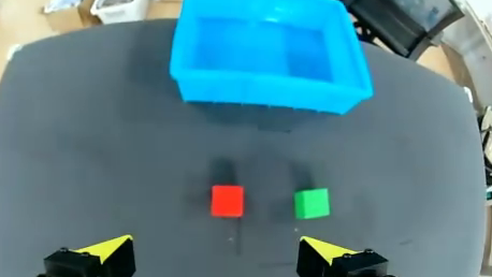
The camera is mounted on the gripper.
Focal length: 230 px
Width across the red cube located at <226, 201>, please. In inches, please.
1.3

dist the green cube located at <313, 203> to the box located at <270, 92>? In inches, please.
5.1

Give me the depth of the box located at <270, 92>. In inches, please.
9.5

